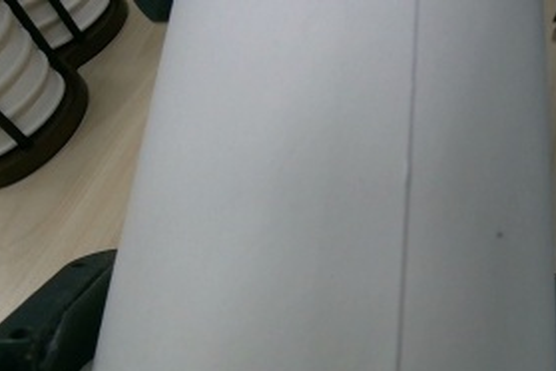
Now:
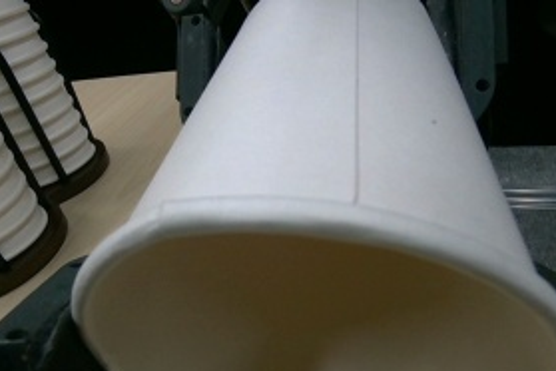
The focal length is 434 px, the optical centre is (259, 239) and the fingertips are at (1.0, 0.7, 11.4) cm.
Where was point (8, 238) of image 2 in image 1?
[24, 111]
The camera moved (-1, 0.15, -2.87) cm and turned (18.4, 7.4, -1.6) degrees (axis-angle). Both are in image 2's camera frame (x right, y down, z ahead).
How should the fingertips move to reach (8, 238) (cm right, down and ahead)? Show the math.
Same point in image 1: (24, 111)
Lens distortion: small
With the camera's turn undone = (24, 111) rotated by (-18.4, -7.4, 1.6) degrees = (-40, 242)
Disparity in x = -40 − 8 = -48 px
Pixels from centre = -40 − 259 = -299 px
Depth = (focal length × move right − pixels from centre × move ahead) ÷ disparity = (434 × (-1) − (-299) × (-2.87)) ÷ (-48) = (-434 − 858.13) ÷ (-48) = -1292.13 ÷ (-48) = 26.9 cm
Right of the camera = (x − centre x) × depth ÷ focal length = (8 − 259) × 26.9 ÷ 434 = -15.6 cm
Down from the camera = (y − centre y) × depth ÷ focal length = (238 − 239) × 26.9 ÷ 434 = -0.1 cm
Offset = (right, down, depth) − fingertips = (-15.6, -0.1, 26.9) − (1.0, 0.7, 11.4) = (-16.6, -0.8, 15.5) cm
Between the fingers? no
